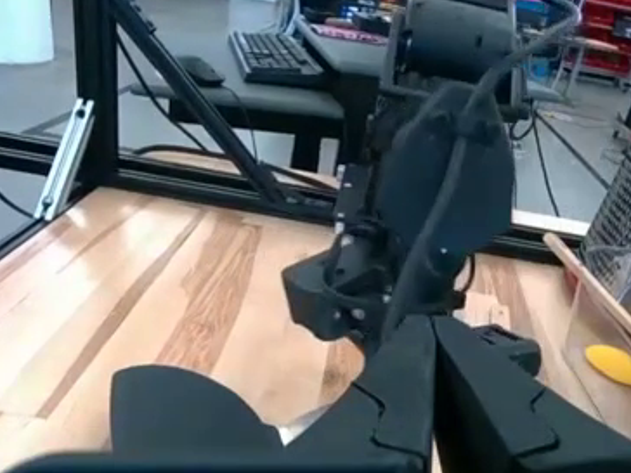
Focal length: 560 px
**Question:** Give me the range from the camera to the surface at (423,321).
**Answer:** 9.7 centimetres

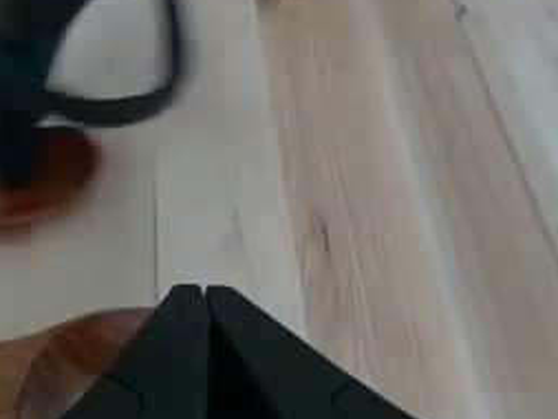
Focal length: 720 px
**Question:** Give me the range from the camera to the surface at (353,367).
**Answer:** 21.3 centimetres

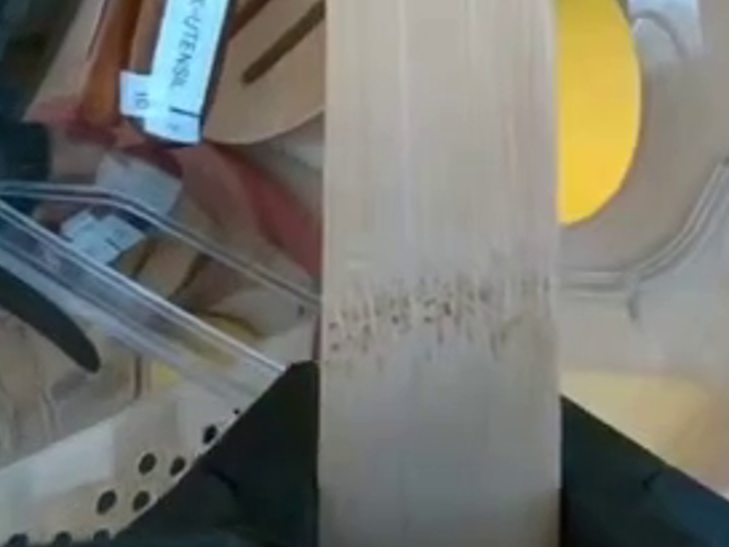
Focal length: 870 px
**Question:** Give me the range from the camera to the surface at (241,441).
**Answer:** 8.1 centimetres

